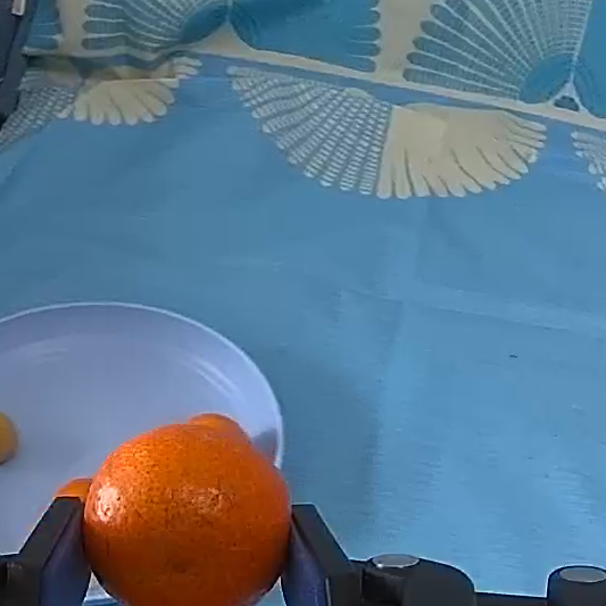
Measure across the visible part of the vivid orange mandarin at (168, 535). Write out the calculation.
Real size ≈ 3.1 cm
Opposite edges: (95, 572), (282, 479)
Apparent size = √((282 − 95)² + (572 − 479)²) = 209 px
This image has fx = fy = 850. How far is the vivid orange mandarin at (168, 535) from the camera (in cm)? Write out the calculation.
Depth = focal length × real size / apparent size = 850 × 3.1 / 209 = 12.6 cm
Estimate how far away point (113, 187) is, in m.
0.598
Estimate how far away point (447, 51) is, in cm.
65.0
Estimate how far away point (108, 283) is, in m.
0.523
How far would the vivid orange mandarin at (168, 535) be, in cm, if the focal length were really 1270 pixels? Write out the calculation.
Depth = focal length × real size / apparent size = 1270 × 3.1 / 209 = 18.8 cm
